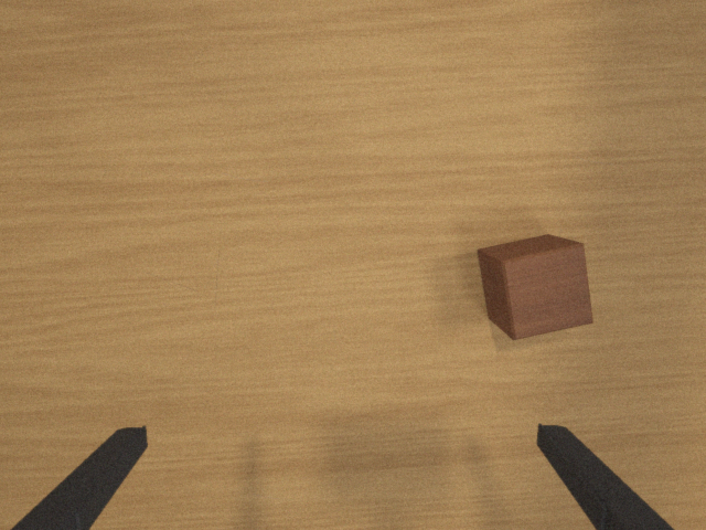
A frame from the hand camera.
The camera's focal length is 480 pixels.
Query: The cube at (536, 285) and point (674, 443): which one is nearer to the camera?
Result: The cube at (536, 285) is the nearer one.
Query: How far away from the viewer does point (32, 62) sit? Roughly is fine.
Result: About 21 cm.
Query: What's the spatial distance between the cube at (536, 285) and point (674, 443)? Roughly is fine.
Result: Around 14 cm, point to point.
